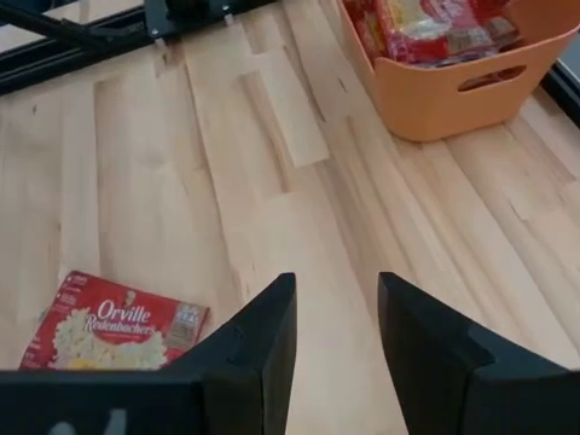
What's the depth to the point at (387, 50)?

Depth: 41.5cm.

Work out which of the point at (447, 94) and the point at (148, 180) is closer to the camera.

The point at (447, 94) is the nearer one.

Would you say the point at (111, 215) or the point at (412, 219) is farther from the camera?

The point at (111, 215).

